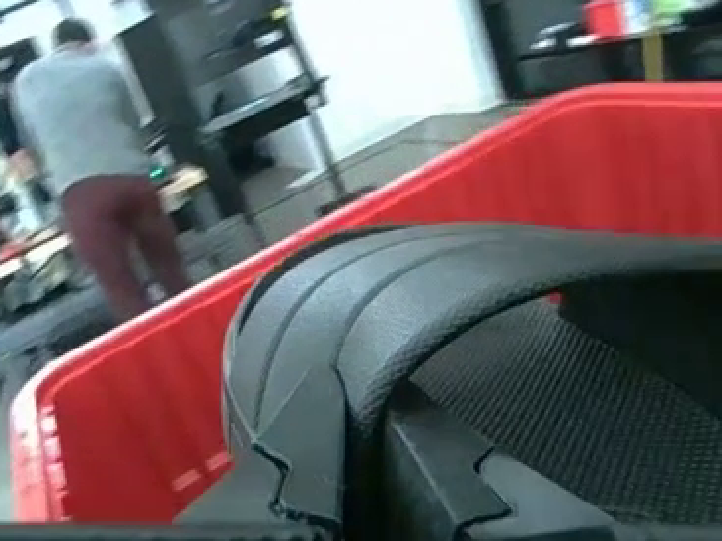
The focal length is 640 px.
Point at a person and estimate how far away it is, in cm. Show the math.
Location: (87, 143)
Endpoints: (53, 184), (146, 152)
Apparent span = sqrt((146 - 53)^2 + (184 - 152)^2) = 98 px
Physical span ≈ 41.4 cm
Distance = focal length * physical span / apparent span = 640 * 41.4 / 98 = 270.4 cm
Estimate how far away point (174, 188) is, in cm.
310.3
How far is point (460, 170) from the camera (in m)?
0.559
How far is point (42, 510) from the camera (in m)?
0.332
